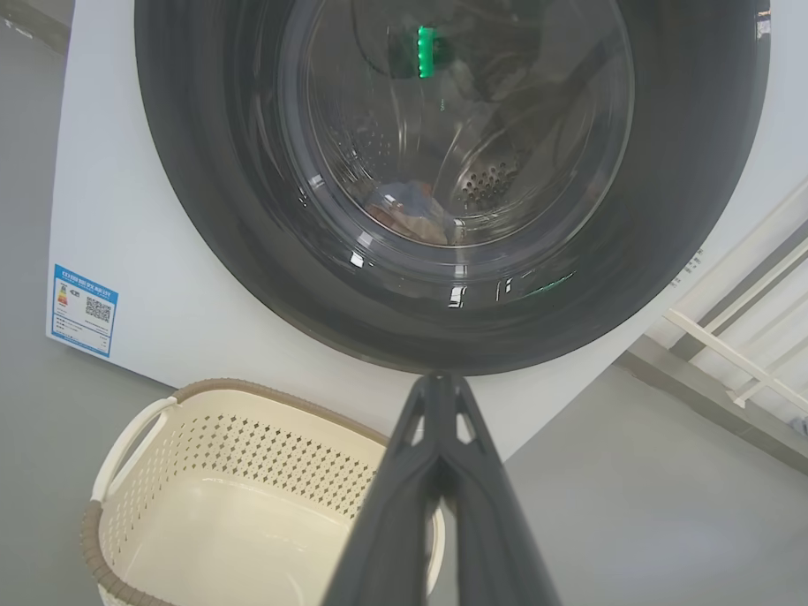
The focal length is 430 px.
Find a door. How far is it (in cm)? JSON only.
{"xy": [241, 222], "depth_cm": 38.1}
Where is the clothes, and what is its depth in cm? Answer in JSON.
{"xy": [409, 212], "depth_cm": 41.7}
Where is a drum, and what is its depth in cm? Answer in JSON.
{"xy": [488, 180], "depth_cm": 39.7}
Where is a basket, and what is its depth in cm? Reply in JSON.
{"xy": [241, 390], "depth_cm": 46.6}
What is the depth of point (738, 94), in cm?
31.7
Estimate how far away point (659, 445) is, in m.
1.279
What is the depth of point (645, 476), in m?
1.100
